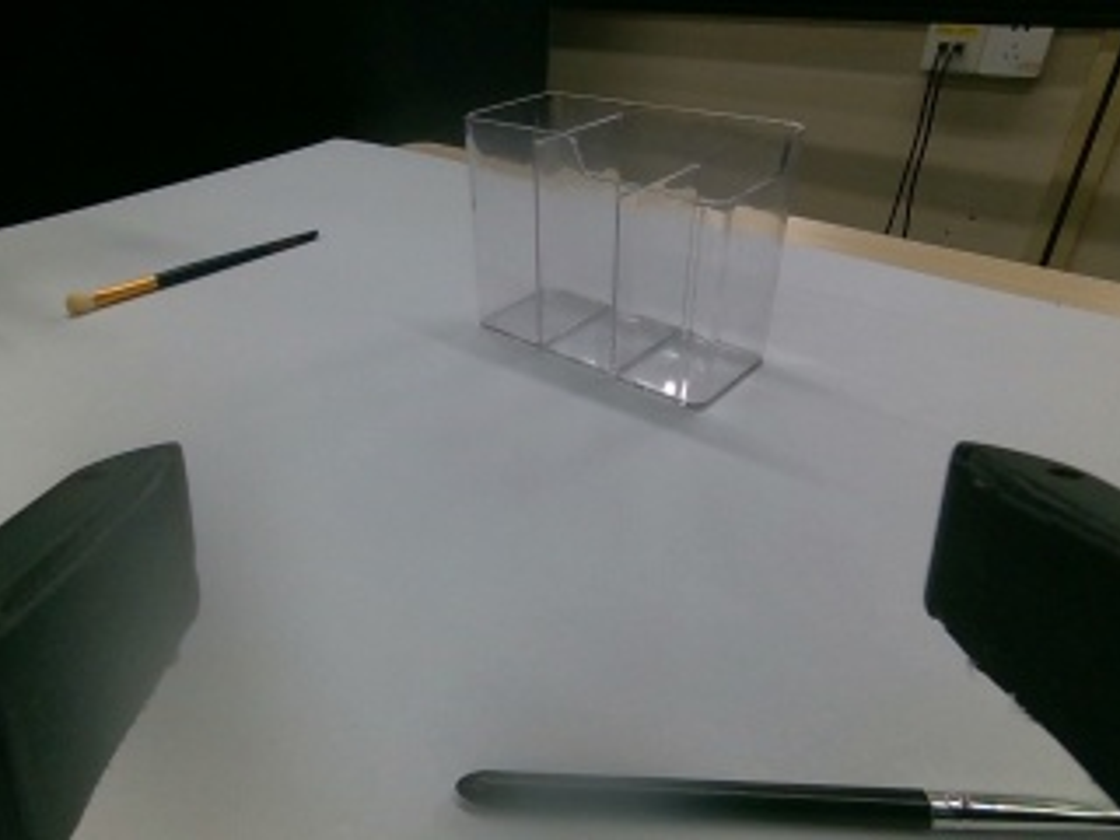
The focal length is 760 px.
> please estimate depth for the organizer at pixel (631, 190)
I'd estimate 27.8 centimeters.
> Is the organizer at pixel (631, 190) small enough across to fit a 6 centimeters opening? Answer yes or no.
no
